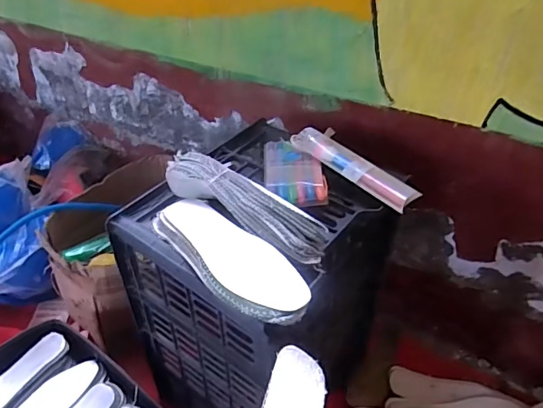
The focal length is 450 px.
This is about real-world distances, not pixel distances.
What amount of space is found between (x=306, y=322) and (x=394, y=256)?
1.277 feet

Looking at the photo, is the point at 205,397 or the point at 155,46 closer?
the point at 205,397

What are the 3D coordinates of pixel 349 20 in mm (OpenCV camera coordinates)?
(121, -286, 714)

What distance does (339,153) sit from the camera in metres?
0.657

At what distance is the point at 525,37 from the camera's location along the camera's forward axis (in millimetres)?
616

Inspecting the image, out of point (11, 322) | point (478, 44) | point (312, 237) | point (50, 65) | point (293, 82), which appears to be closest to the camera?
point (312, 237)

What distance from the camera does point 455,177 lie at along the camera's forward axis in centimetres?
77.6

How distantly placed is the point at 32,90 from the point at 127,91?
398mm

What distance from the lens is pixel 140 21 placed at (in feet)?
3.085

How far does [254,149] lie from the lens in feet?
2.480

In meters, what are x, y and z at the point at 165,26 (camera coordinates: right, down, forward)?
(-0.216, -0.362, 0.913)

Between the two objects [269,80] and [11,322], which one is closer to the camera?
[269,80]

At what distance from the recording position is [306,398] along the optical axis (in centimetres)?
34.0

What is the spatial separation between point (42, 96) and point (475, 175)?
3.673ft

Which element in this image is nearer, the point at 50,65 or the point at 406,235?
the point at 406,235

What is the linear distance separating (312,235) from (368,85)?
1.195ft

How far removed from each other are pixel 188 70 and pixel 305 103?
27.9 centimetres

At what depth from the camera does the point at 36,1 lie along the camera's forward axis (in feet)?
3.459

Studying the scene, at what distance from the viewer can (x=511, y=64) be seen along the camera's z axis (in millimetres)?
640

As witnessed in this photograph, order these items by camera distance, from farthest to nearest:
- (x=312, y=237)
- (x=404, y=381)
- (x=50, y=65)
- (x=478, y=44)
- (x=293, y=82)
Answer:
(x=50, y=65) → (x=404, y=381) → (x=293, y=82) → (x=478, y=44) → (x=312, y=237)

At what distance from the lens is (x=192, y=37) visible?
0.896 metres

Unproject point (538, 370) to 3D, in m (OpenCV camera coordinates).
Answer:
(0.523, 0.327, 0.917)

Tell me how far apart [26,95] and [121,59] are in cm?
46.1
